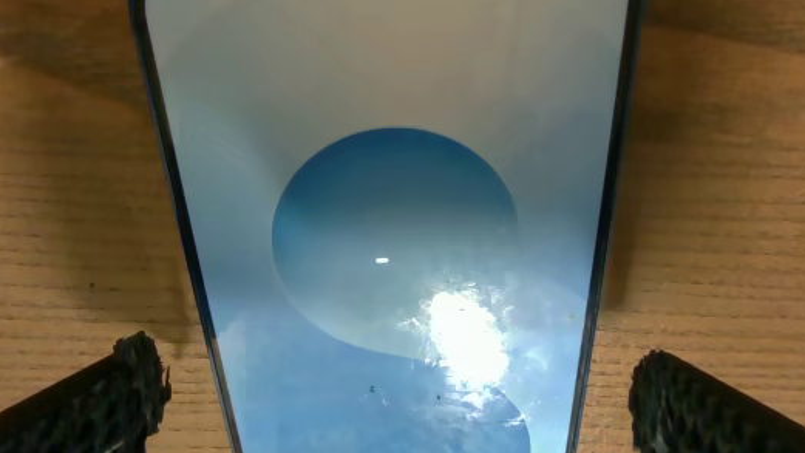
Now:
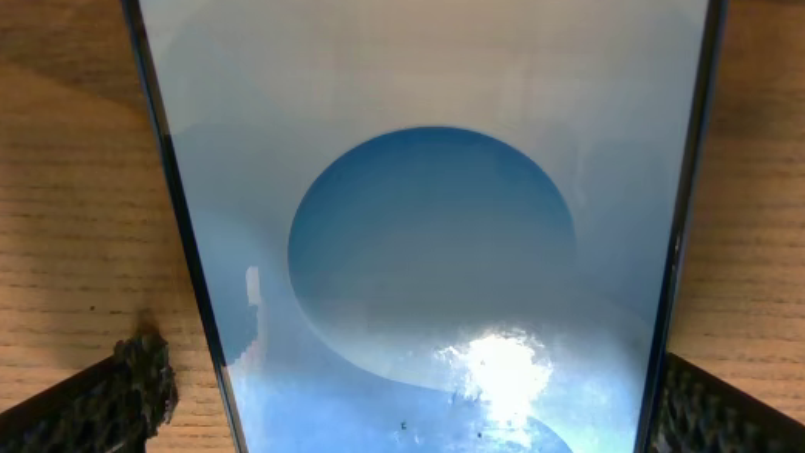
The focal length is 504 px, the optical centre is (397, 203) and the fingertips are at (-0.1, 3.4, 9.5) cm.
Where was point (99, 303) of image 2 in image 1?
[99, 281]
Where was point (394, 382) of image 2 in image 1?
[364, 350]
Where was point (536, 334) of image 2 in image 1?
[488, 307]
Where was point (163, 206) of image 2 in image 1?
[160, 195]
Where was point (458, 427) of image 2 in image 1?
[419, 390]
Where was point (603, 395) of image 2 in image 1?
[544, 361]
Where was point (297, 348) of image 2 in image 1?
[279, 321]
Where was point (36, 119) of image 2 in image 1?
[44, 115]
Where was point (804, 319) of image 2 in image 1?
[716, 298]
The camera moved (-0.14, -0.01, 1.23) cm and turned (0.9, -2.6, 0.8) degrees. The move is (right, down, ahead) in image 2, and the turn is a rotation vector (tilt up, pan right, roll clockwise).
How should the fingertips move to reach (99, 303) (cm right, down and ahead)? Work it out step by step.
Same point in image 1: (99, 281)
Lens distortion: small
Without the rotation = (99, 281) rotated by (-0.9, 2.6, -0.8) degrees = (129, 291)
Disparity in x = 129 - 99 = 30 px
Pixels from centre = 129 - 397 = -268 px
Depth = (focal length * move right - pixels from centre * move ahead) / disparity = (504 * (-0.14) - (-268) * 1.23) / 30 = (-70.56 - (-329.64)) / 30 = 259.08 / 30 = 8.6 cm
Right of the camera = (x - centre x) * depth / focal length = (99 - 397) * 8.6 / 504 = -5.1 cm
Down from the camera = (y - centre y) * depth / focal length = (303 - 203) * 8.6 / 504 = 1.7 cm
Offset = (right, down, depth) - fingertips = (-5.1, 1.7, 8.6) - (-0.1, 3.4, 9.5) = (-5.0, -1.7, -0.9) cm
Between the fingers? no
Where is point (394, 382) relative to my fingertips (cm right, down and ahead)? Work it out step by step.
Same point in image 1: (364, 350)
Lens distortion: small
Without the rotation = (364, 350) rotated by (-0.9, 2.6, -0.8) degrees = (389, 359)
Disparity in y = 359 - 382 = -23 px
Pixels from centre = 359 - 203 = 156 px
Depth = (focal length * move down - pixels from centre * move ahead) / disparity = (504 * (-0.01) - 156 * 1.23) / (-23) = (-5.04 - 191.88) / (-23) = -196.92 / (-23) = 8.6 cm
Right of the camera = (x - centre x) * depth / focal length = (394 - 397) * 8.6 / 504 = -0.1 cm
Down from the camera = (y - centre y) * depth / focal length = (382 - 203) * 8.6 / 504 = 3.1 cm
Offset = (right, down, depth) - fingertips = (-0.1, 3.1, 8.6) - (-0.1, 3.4, 9.5) = (0.0, -0.3, -0.9) cm
Between the fingers? yes
